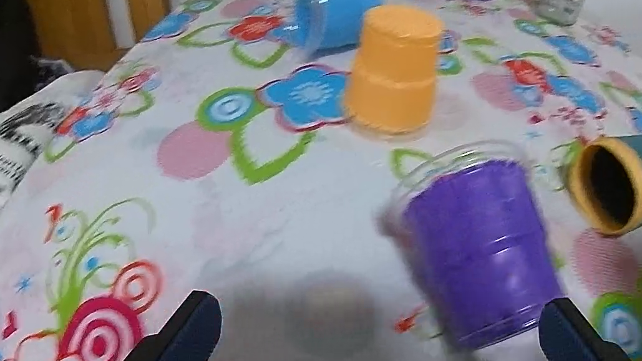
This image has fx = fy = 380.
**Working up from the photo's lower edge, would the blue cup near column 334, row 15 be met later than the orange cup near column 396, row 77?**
yes

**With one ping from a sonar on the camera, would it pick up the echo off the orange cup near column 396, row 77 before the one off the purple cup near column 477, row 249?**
no

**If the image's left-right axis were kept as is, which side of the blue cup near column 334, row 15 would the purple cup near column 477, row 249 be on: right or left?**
right

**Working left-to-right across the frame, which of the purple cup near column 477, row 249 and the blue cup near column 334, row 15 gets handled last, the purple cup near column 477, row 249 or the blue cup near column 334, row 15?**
the purple cup

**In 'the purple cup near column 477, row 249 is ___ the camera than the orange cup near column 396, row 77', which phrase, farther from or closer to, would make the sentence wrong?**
farther from

